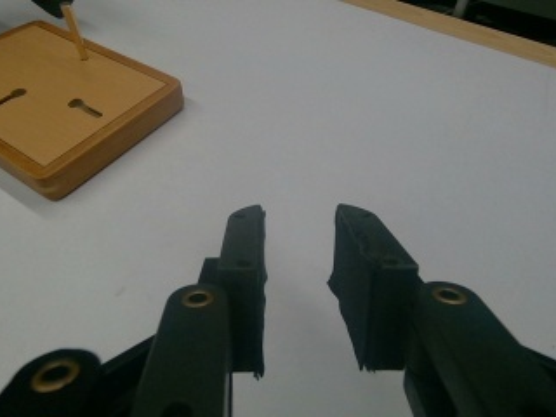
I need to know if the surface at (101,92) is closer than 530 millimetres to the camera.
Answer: yes
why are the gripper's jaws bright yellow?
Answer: they aren't yellow, the gripper's jaws are black.
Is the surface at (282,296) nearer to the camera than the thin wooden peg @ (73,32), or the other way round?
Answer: the surface at (282,296)
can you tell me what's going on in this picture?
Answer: an open black gripper is over a plain white surface, with a slotted wooden board and a thin stick standing on it at the upper left.
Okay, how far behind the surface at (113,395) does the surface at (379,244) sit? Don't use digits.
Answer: twenty-two millimetres
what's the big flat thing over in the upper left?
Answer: it's a wooden board with rounded edges and keyhole-shaped slots cut in it.
